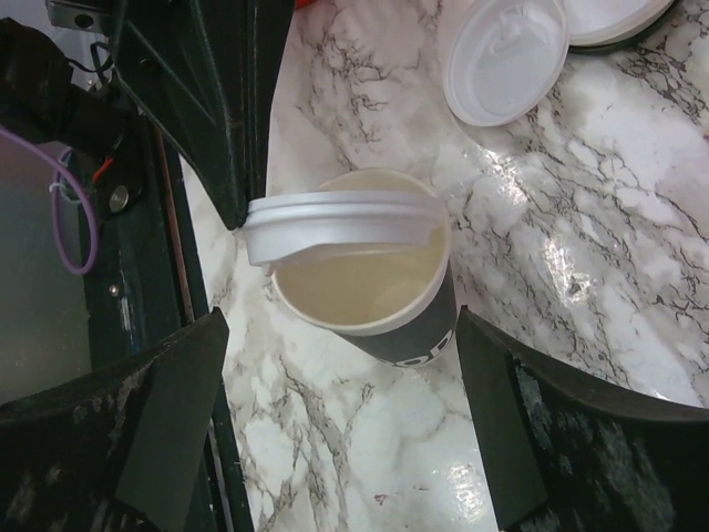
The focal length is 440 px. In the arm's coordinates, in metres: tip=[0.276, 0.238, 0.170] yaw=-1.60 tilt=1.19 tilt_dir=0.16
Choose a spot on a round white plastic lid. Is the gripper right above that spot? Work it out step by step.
Round white plastic lid: pixel (599, 21)
Going straight down, the gripper lands at: (373, 335)
Offset right in the picture ~ 0.115 m
Offset up in the picture ~ 0.195 m
Picture right, in the arm's axes = (cos(yaw), sin(yaw)) = (cos(-1.60), sin(-1.60)) = (-0.029, -1.000)
Picture up, in the arm's axes = (-sin(yaw), cos(yaw)) = (1.000, -0.029)
Move = offset right * picture right + offset up * picture up = 0.115 * (-0.029, -1.000) + 0.195 * (1.000, -0.029) = (0.192, -0.121) m
Goal = tip + move = (0.276, 0.238) + (0.192, -0.121) = (0.468, 0.117) m
Length of the move = sqrt(0.192**2 + (-0.121)**2) = 0.227 m
Lined up (within 0.02 m)? 0.227 >= 0.02, so no
